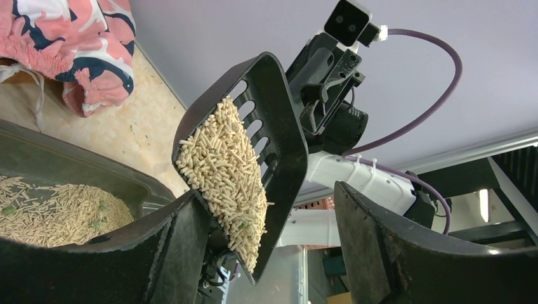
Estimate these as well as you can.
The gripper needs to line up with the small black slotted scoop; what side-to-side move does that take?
Right: 0.7 cm

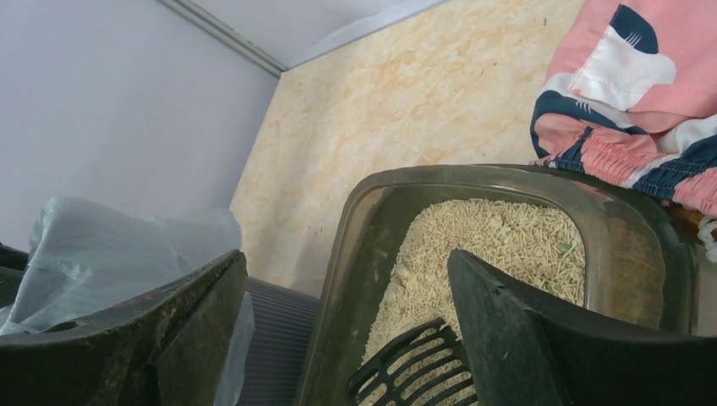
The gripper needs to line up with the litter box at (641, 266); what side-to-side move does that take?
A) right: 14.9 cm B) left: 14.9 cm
A

